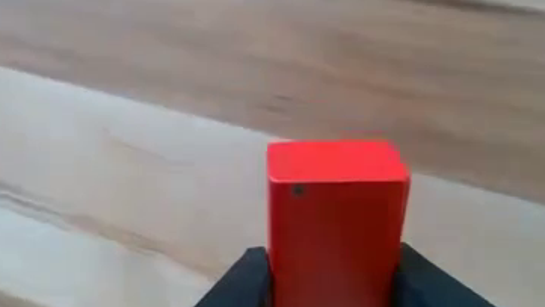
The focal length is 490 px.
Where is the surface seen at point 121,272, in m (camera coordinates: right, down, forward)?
(-0.054, 0.042, 0.172)

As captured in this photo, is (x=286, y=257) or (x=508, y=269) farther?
(x=508, y=269)

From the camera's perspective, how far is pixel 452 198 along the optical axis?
0.425 ft

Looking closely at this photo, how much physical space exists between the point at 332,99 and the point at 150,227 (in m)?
0.076

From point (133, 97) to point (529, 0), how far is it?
10.9 cm

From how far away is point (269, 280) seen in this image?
87mm

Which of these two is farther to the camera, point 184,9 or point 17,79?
point 17,79

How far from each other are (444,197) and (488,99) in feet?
0.091

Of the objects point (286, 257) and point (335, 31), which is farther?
point (335, 31)

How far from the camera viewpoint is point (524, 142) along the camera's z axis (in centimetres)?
12.0

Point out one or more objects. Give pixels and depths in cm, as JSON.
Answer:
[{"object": "red bar block", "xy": [335, 265], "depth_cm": 8.8}]

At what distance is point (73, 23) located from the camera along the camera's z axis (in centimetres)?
15.0

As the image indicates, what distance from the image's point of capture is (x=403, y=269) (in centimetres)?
8.9

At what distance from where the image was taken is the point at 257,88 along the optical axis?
0.138 m

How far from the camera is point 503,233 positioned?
0.128 m

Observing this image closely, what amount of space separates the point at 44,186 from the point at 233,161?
7.4cm

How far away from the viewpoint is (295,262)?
8.8 centimetres

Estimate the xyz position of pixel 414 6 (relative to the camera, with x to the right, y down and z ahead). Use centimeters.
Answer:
(3.4, -3.5, 12.0)
